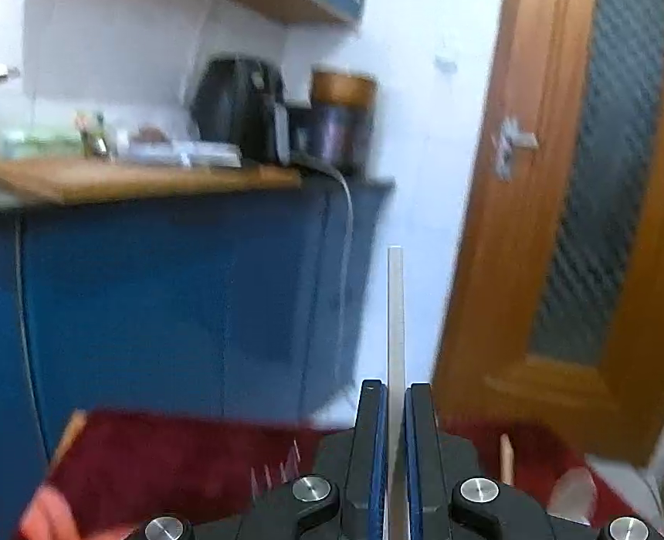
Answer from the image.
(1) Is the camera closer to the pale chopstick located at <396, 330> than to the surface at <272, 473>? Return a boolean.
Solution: True
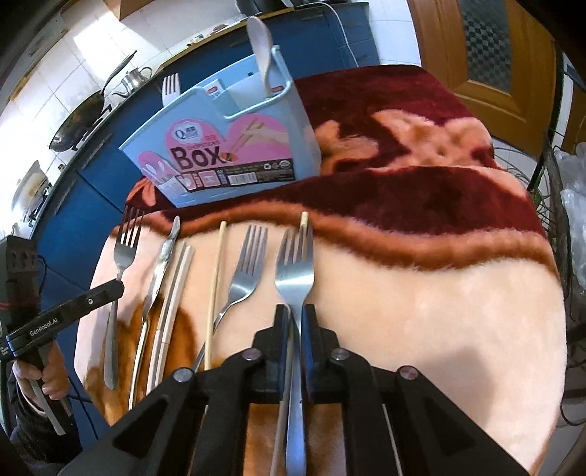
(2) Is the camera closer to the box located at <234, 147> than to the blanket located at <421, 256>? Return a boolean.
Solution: False
